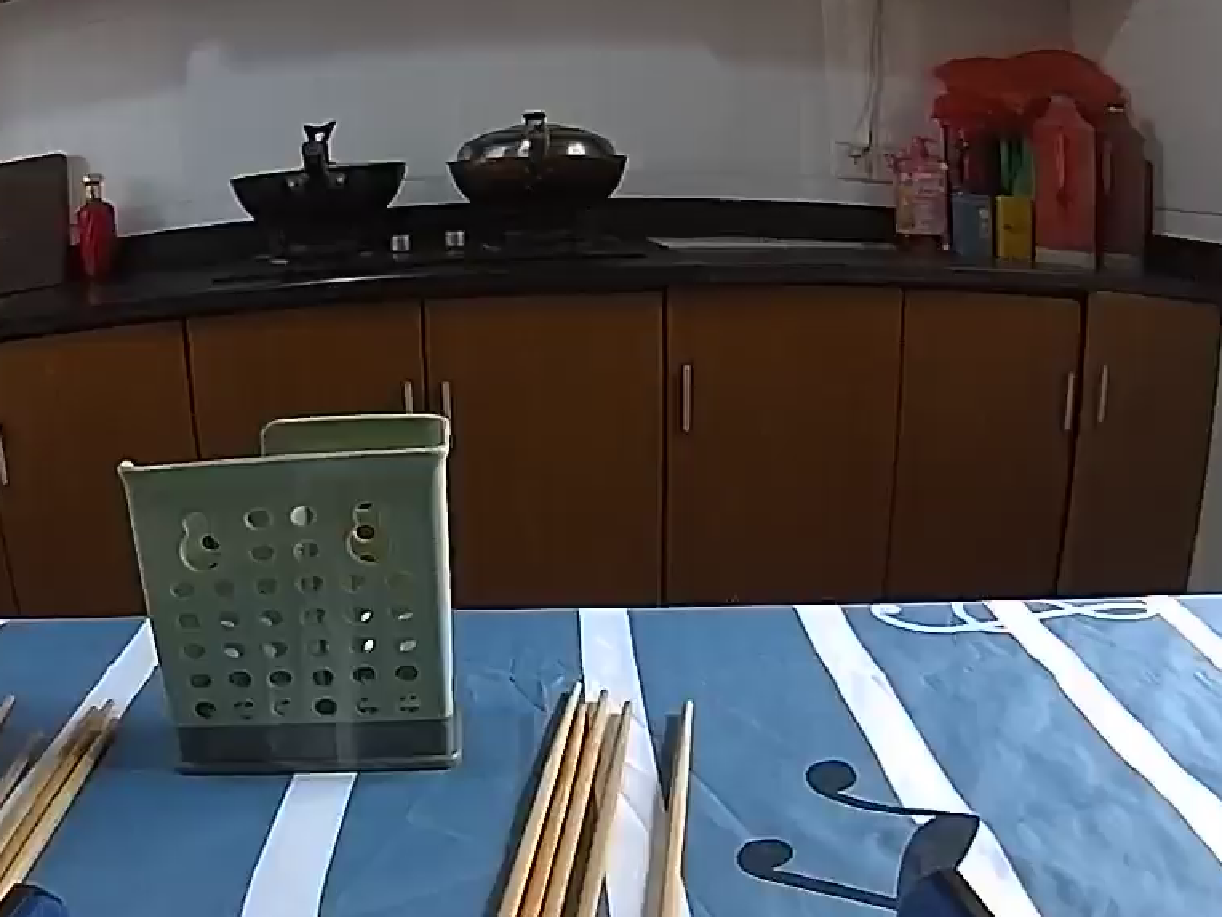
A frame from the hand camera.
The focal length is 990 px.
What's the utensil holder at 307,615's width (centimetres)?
Roughly 13.1 centimetres

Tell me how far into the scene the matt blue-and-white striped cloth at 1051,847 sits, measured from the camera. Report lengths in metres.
Roughly 0.349 metres

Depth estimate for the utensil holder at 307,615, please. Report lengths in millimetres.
Roughly 408 millimetres

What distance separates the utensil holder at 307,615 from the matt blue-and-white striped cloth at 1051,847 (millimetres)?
Roughly 325 millimetres

